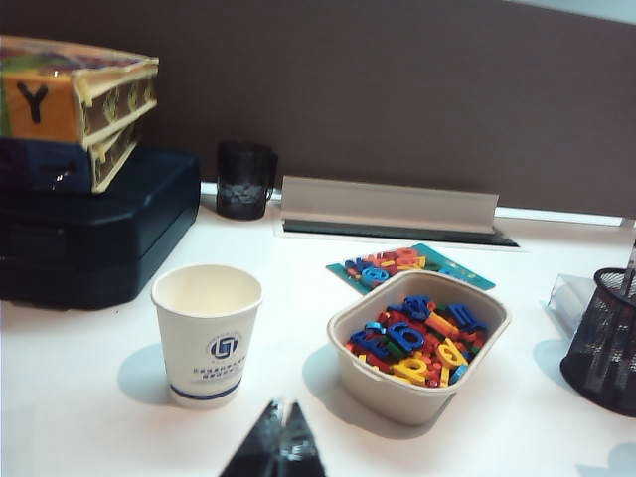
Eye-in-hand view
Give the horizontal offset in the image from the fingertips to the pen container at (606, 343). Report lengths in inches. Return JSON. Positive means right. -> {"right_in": 9.6}
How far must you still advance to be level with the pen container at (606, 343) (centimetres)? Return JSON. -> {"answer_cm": 23.0}
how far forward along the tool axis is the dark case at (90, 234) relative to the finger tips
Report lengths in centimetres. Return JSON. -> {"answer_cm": 27.3}
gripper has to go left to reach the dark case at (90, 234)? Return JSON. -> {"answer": true}
